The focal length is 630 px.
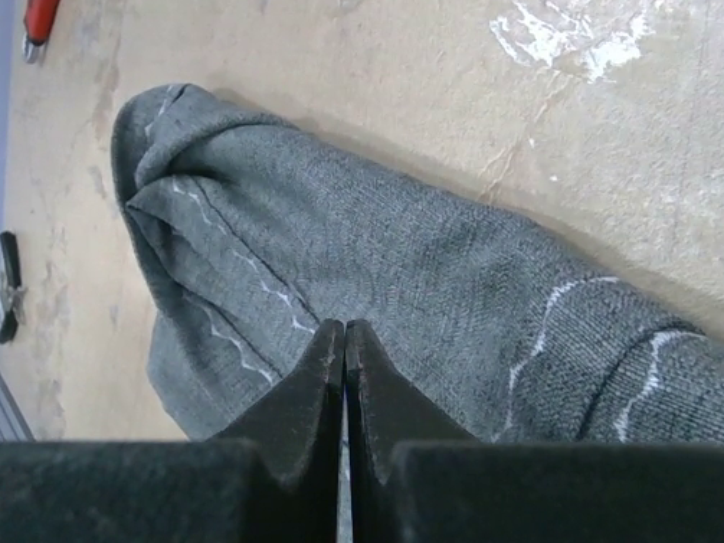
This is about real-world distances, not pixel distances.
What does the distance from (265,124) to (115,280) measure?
21.7cm

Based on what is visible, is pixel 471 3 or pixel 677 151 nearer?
pixel 677 151

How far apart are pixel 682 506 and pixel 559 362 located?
11.8 centimetres

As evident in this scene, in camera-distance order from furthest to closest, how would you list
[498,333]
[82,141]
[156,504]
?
[82,141]
[498,333]
[156,504]

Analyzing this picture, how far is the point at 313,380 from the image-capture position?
0.103 m

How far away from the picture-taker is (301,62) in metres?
0.245

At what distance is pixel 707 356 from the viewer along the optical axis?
0.400ft

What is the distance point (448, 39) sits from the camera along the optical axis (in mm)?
188

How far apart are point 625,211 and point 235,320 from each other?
0.525 feet

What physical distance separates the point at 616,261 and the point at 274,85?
6.47 inches

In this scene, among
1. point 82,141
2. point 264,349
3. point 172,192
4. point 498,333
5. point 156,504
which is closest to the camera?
point 156,504

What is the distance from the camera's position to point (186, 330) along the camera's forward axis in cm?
27.4

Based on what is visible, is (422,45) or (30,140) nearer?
(422,45)

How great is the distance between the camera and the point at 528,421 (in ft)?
0.504

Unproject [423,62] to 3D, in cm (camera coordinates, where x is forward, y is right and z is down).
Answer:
(19.5, 1.9, -6.5)

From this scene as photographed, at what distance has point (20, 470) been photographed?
3.3 centimetres

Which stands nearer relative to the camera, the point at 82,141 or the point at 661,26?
the point at 661,26

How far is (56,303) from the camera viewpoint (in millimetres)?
500

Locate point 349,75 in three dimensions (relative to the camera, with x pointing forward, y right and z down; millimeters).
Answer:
(223, -5, -70)

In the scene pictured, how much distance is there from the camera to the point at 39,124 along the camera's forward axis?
53.1 centimetres

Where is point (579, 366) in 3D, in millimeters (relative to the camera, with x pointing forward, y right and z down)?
(142, 49, 21)

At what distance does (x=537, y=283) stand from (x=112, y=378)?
1.100ft

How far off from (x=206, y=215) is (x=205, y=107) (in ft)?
0.146
